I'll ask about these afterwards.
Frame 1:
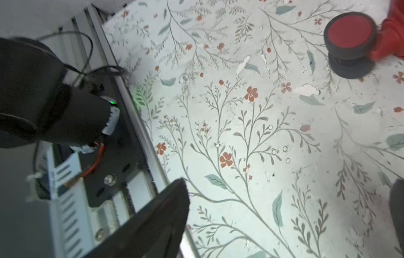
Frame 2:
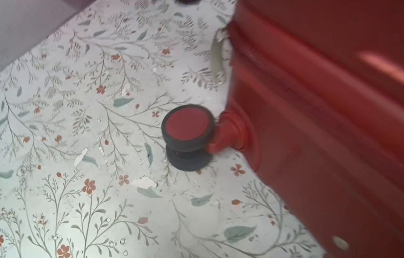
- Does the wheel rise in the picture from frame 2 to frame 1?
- yes
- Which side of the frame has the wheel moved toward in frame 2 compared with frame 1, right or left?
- left
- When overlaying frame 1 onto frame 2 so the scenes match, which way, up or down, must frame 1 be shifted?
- down
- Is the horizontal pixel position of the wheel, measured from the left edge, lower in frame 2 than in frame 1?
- yes
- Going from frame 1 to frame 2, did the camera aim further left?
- no
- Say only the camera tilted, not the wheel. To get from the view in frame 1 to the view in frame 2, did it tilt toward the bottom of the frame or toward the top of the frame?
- toward the top of the frame
